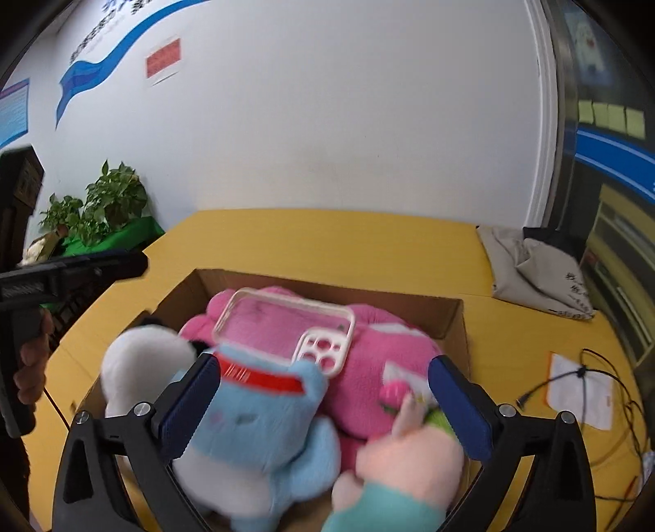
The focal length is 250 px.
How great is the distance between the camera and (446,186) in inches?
26.89

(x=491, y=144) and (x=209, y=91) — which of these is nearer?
(x=491, y=144)

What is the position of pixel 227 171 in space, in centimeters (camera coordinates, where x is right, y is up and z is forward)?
(-36.3, 41.4, 82.7)

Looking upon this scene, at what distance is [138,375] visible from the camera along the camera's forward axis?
19.6 cm

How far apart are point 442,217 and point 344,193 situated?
33.5cm

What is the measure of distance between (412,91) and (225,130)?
24.86 inches

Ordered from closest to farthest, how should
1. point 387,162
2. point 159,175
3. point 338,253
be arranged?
point 338,253 < point 387,162 < point 159,175

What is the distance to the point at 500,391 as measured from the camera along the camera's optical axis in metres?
0.272

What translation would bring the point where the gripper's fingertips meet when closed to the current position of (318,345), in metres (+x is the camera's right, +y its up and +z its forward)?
(-0.007, -0.025, 0.109)

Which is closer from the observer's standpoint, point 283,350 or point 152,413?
point 152,413

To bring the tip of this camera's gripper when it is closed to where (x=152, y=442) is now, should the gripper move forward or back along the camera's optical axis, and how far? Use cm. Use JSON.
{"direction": "back", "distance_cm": 8.0}

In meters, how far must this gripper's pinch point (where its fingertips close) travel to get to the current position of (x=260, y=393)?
0.079

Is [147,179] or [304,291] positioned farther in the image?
[147,179]

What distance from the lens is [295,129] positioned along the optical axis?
68.8 cm

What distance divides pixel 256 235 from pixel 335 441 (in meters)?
0.618

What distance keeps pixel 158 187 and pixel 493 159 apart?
1.349 m

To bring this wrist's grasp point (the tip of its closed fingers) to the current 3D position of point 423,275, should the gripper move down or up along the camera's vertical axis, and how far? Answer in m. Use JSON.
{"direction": "up", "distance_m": 0.052}

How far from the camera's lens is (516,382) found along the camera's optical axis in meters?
0.277

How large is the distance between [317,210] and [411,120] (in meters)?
0.429

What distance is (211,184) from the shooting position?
873 millimetres

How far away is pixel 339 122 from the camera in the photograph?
0.646 meters

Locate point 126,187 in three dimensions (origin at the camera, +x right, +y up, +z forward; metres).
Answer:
(-0.896, 0.429, 0.814)

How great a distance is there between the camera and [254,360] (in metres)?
0.205

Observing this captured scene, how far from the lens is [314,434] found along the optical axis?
189mm

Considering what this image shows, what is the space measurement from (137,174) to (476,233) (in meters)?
1.461

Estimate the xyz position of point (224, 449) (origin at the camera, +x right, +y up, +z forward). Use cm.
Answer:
(-7.5, -12.6, 14.7)

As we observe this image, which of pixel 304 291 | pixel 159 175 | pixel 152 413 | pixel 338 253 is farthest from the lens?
pixel 159 175
